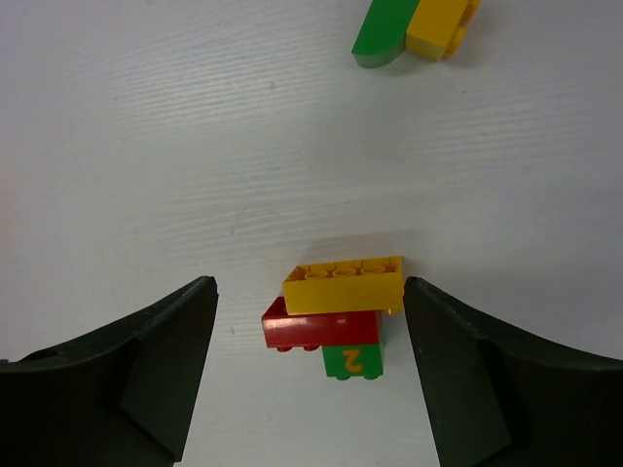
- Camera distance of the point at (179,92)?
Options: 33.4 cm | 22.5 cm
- 22.5 cm
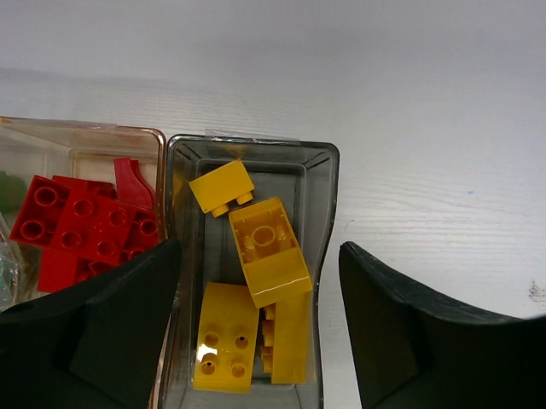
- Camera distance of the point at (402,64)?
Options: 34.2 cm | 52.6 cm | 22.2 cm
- 22.2 cm
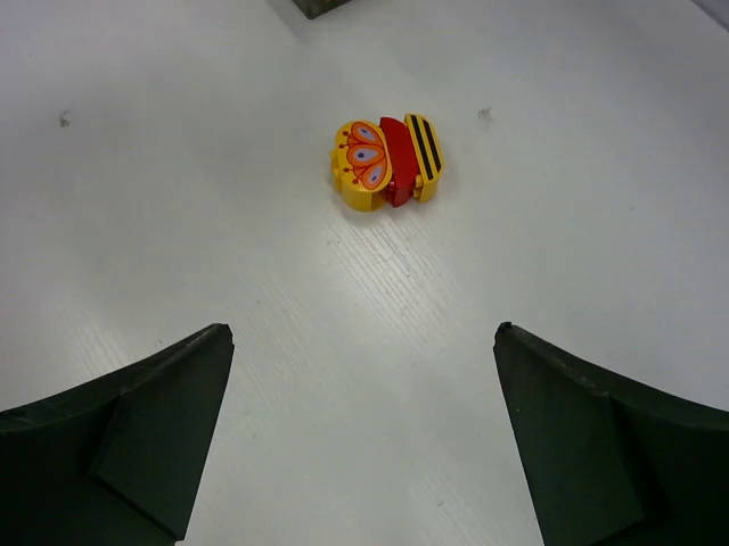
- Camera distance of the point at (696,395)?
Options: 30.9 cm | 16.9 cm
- 30.9 cm
